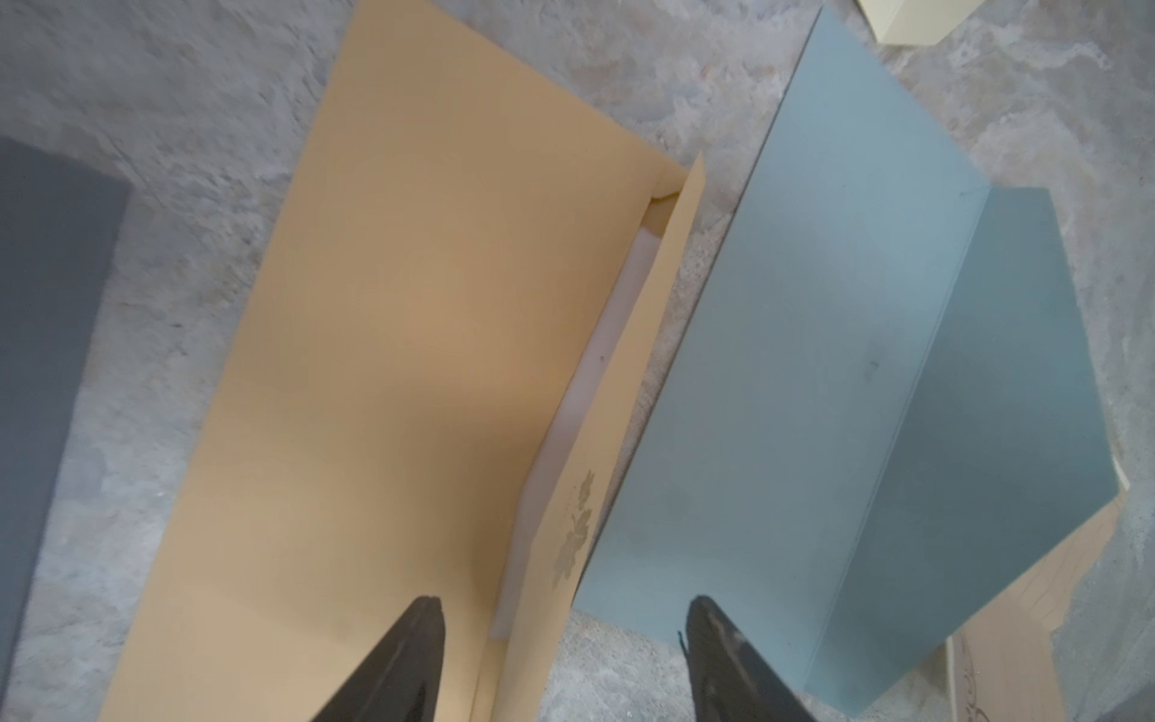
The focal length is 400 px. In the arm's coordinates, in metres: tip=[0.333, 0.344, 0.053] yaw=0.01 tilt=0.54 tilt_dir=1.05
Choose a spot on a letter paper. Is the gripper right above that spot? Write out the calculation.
Letter paper: pixel (593, 387)
Spot straight below the gripper: (530, 554)
Offset right in the picture ≈ 0.020 m
Offset up in the picture ≈ 0.049 m
Picture right, in the arm's axes = (cos(yaw), sin(yaw)) = (cos(0.01), sin(0.01)) = (1.000, 0.010)
Picture up, in the arm's axes = (-sin(yaw), cos(yaw)) = (-0.010, 1.000)
Move = offset right × picture right + offset up × picture up = 0.020 × (1.000, 0.010) + 0.049 × (-0.010, 1.000) = (0.020, 0.049) m
Target = tip + move = (0.333, 0.344) + (0.020, 0.049) = (0.353, 0.393) m
Distance to move = √(0.020² + 0.049²) = 0.053 m
Lined up (within 0.02 m)? 0.053 ≥ 0.02, so no
